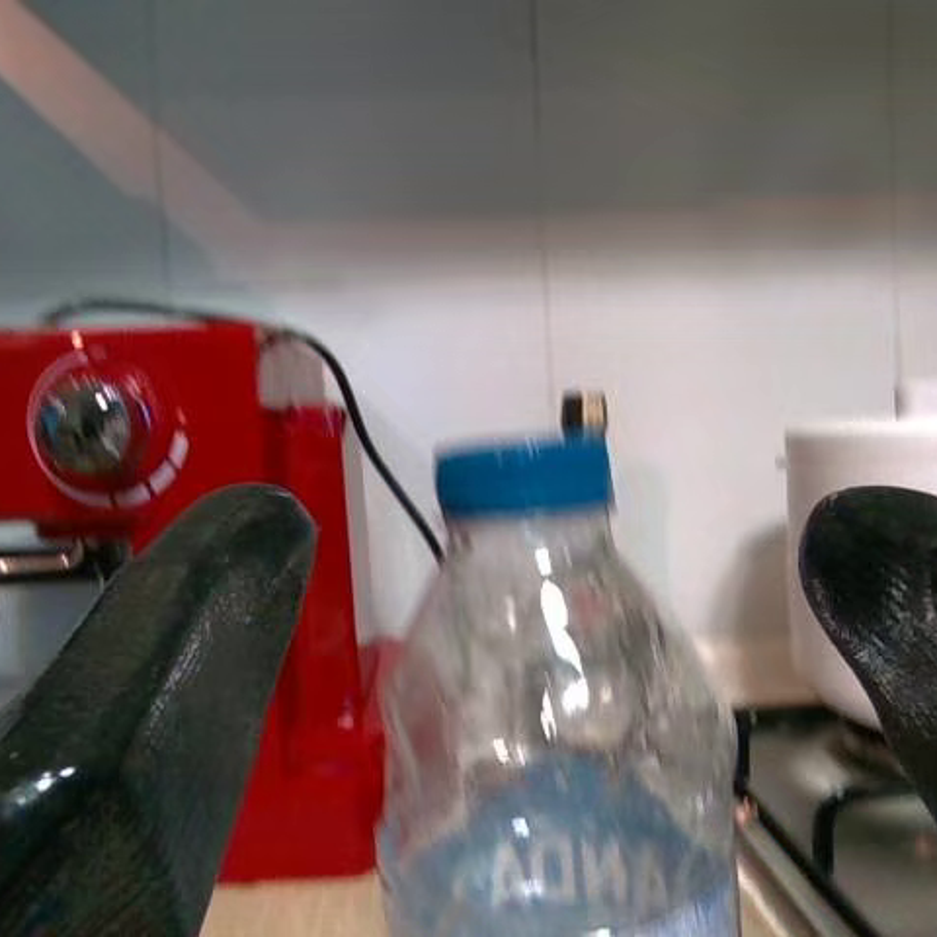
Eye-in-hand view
- length (the blue cap): 2.9 cm.
- width (the blue cap): 1.1 cm.
- nearest pick (the blue cap, the red coffee machine): The blue cap.
